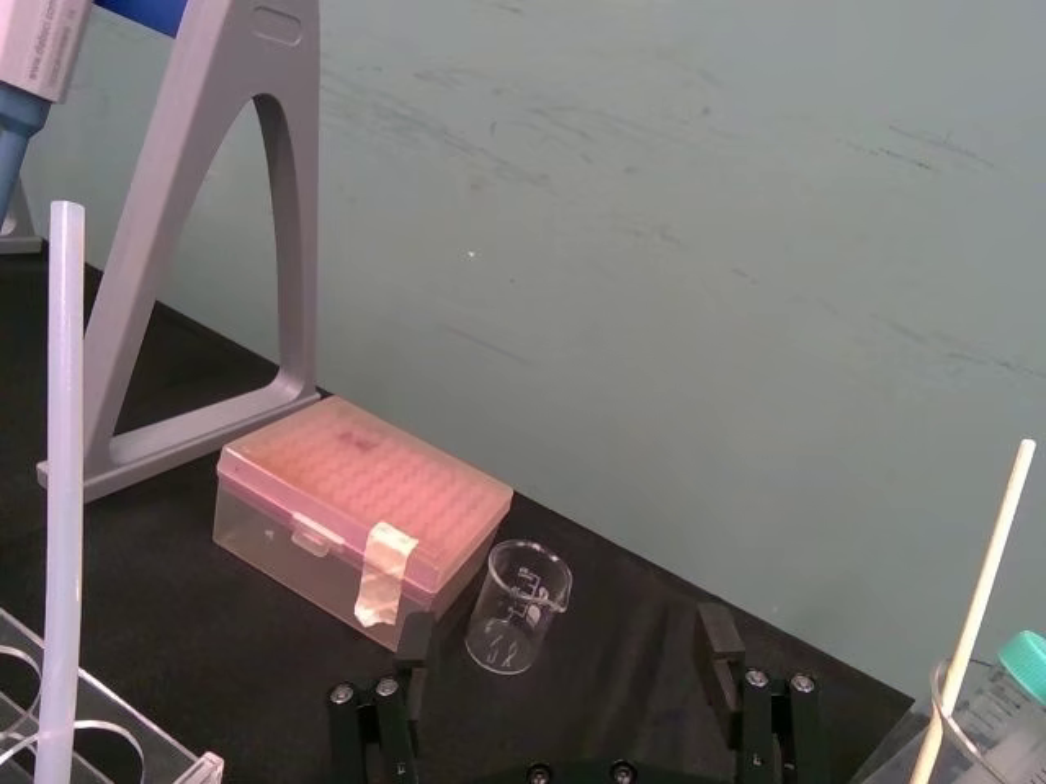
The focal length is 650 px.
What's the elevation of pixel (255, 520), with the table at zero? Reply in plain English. Measured up from the table, pixel (255, 520) is at 2.8 cm.
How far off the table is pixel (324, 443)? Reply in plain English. Relative to the table, the height of pixel (324, 443) is 5.1 cm.
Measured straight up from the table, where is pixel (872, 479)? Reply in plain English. Relative to the table, the height of pixel (872, 479) is 1.6 cm.
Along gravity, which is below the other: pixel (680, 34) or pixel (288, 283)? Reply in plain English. The one that's lower is pixel (288, 283).
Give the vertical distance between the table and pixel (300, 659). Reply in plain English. Relative to the table, the height of pixel (300, 659) is 0.0 cm.
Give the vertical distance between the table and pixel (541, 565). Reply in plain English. Pixel (541, 565) is 4.3 cm above the table.
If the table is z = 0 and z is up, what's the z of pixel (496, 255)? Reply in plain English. Measured up from the table, pixel (496, 255) is at 6.9 cm.
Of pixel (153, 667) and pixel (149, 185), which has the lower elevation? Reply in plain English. Of pixel (153, 667) and pixel (149, 185), pixel (153, 667) is lower.
